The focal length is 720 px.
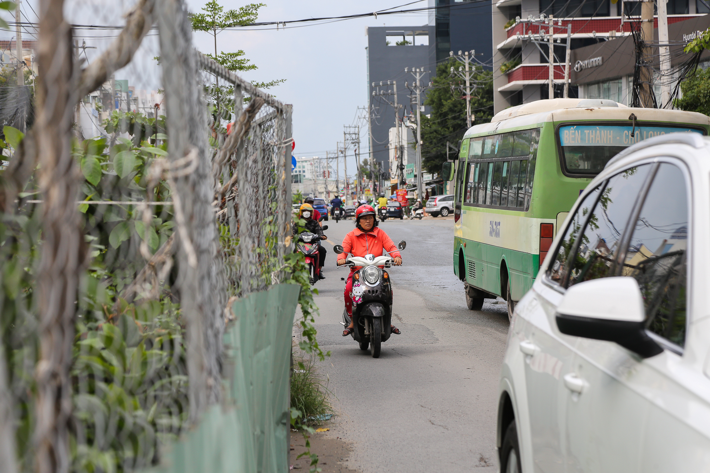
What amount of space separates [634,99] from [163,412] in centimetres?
1771

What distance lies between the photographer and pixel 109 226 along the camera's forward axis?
2852mm

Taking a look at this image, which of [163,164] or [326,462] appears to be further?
[326,462]

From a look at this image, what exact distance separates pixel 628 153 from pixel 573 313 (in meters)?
1.17

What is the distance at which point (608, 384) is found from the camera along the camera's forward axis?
2.13 meters

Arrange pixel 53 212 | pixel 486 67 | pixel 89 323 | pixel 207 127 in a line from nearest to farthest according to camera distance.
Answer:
pixel 53 212, pixel 89 323, pixel 207 127, pixel 486 67

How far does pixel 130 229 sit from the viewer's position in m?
2.66

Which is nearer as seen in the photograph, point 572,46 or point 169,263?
point 169,263

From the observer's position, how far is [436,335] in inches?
382

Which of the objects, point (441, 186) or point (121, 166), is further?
point (441, 186)

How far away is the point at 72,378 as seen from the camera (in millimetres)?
1648

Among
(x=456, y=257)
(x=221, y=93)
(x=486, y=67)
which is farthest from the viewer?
(x=486, y=67)

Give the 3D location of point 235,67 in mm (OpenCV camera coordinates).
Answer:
(-3239, -4592, 19656)

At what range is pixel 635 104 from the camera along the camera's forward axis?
59.2 feet

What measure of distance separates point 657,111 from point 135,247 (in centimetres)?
837

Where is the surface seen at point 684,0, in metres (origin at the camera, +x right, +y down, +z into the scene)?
(20.25, -14.48, 44.53)

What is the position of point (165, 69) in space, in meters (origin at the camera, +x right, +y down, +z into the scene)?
(-0.43, -0.38, 1.66)

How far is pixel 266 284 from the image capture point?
12.5 feet

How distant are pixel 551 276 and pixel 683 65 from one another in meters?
15.9

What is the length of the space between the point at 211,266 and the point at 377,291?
21.1 feet

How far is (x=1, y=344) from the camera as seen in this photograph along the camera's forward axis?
1260 millimetres

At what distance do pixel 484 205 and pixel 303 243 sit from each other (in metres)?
3.28

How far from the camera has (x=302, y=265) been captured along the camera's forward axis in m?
4.68
